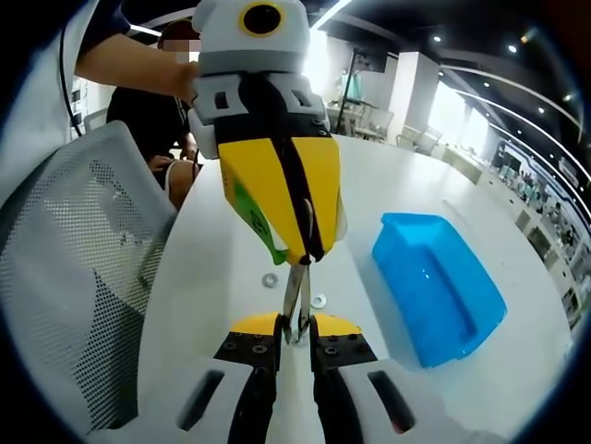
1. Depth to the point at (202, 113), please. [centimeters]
7.4
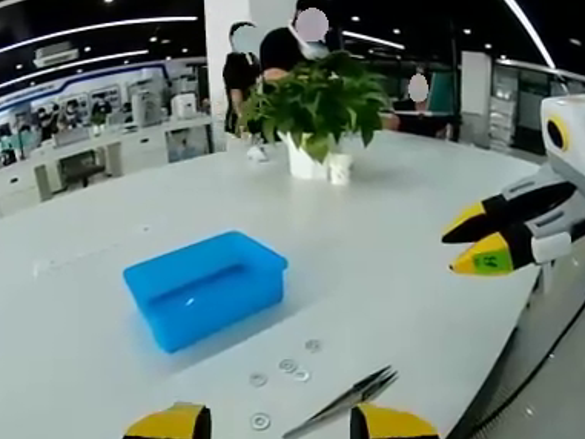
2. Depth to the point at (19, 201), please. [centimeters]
186.6
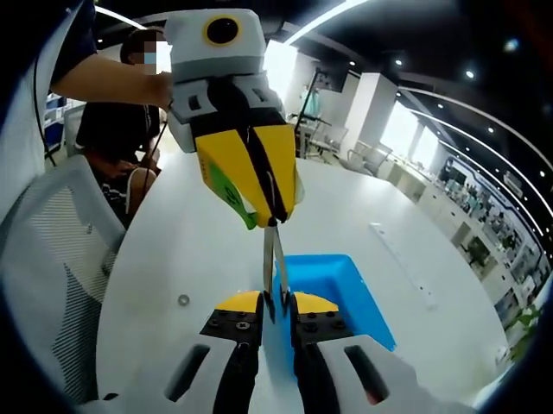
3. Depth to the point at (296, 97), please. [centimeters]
325.5
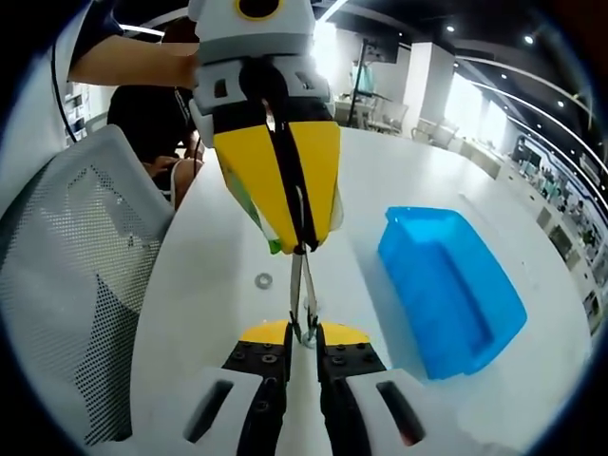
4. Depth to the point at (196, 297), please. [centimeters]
15.0
